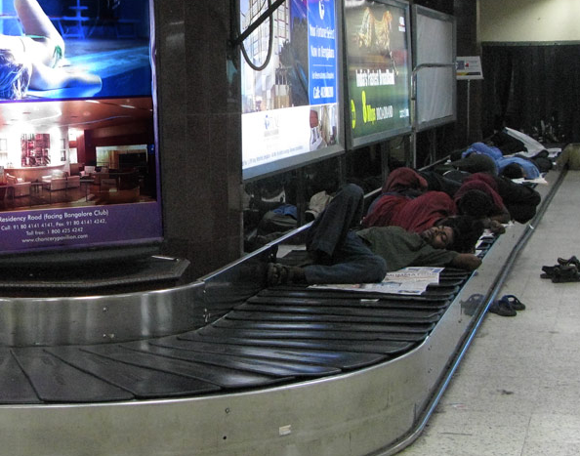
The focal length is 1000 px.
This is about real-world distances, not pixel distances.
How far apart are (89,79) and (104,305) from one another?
37.4 inches

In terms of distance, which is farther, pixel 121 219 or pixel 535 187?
pixel 535 187

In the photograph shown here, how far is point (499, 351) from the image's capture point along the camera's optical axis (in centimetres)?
531

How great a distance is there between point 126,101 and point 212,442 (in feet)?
5.53

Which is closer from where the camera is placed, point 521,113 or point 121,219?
point 121,219

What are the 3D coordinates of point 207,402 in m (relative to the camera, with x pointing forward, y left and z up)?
(3.22, 0.27, -0.56)

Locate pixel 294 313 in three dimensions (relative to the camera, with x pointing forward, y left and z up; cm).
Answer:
(459, -2, -39)

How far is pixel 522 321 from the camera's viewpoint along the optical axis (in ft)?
19.9

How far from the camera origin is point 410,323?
14.2ft

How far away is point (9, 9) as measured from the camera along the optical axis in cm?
395

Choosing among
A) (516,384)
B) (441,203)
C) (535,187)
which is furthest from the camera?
(535,187)

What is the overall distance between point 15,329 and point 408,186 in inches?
168

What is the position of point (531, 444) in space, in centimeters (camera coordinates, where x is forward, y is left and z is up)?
(367, -88, -79)

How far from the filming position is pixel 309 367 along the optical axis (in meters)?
3.56

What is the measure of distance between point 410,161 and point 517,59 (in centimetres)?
697

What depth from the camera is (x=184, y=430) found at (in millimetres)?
3184

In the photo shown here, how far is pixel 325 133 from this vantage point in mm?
7389

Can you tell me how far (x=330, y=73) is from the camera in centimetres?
762

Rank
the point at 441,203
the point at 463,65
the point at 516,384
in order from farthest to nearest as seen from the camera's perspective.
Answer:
the point at 463,65 > the point at 441,203 > the point at 516,384

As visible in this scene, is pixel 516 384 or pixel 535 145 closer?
pixel 516 384

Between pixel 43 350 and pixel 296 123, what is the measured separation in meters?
3.12

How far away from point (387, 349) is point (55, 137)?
62.9 inches

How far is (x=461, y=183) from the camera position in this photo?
338 inches
